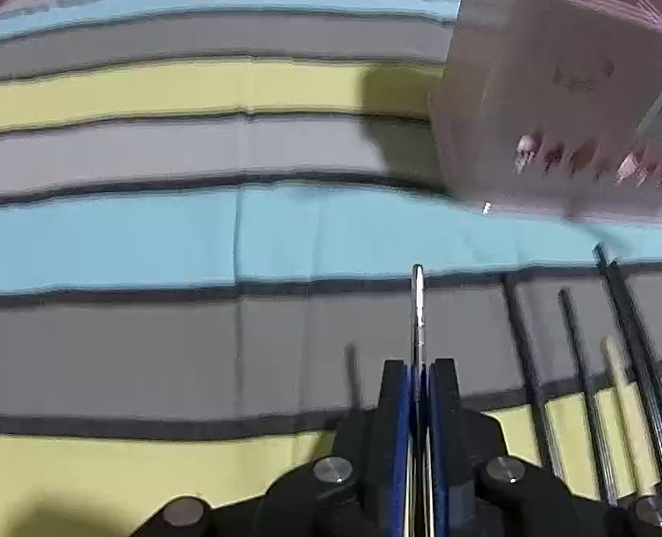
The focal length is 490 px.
**Question:** Which one's further back, point (x=428, y=400) or the striped tablecloth at (x=107, y=221)?
[A] the striped tablecloth at (x=107, y=221) [B] point (x=428, y=400)
**Answer:** [A]

**Question:** How far does point (x=97, y=493) lie from the point of view of this shot?
[A] 25.7 centimetres [B] 13.6 centimetres
**Answer:** [B]

**Question:** How far off is point (x=535, y=399) from whoever took this picture?
[A] 10.9 centimetres [B] 16.2 centimetres
**Answer:** [B]

